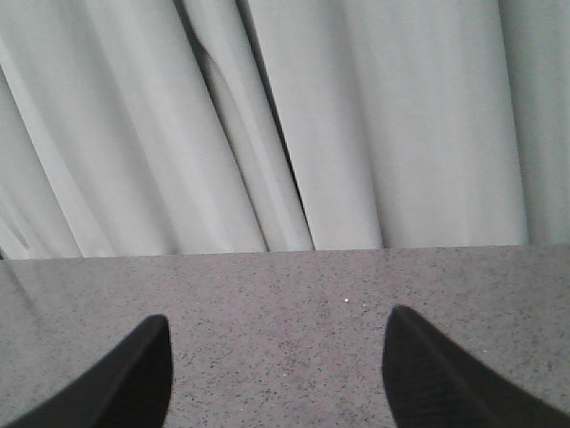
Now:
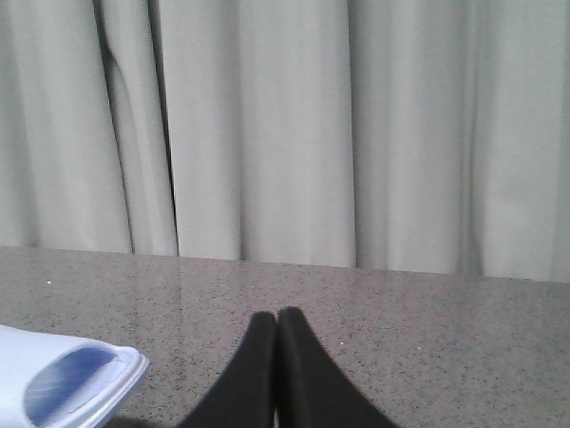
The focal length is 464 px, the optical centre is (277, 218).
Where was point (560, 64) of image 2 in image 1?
out of view
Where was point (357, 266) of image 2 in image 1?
[531, 241]
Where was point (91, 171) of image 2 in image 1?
[210, 177]
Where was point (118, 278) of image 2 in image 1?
[260, 290]
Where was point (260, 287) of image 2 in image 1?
[416, 290]
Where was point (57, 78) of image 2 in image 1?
[155, 88]
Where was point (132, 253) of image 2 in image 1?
[267, 252]
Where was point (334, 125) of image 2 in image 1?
[484, 77]
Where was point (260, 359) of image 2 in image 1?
on the gripper
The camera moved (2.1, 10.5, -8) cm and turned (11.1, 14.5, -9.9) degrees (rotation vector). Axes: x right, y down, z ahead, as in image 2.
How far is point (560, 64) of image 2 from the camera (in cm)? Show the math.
Match in image 1: out of view, so can't triangulate
Depth ≈ 54.4 cm
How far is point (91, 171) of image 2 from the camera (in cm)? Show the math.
Match in image 1: (210, 177)
Lens distortion: small
With the camera's turn undone = (210, 177) rotated by (-11.1, -14.5, 9.9) degrees = (84, 245)
Parallax in y = 245 − 171 = 74 px
Pixels from centre = 245 − 218 = 27 px
Depth = (focal length × move down − pixels from centre × move ahead) ÷ parallax = (464 × 10.5 − 27 × (-8)) ÷ 74 = (4872 − (-216)) ÷ 74 = 5088 ÷ 74 = 68.8 cm
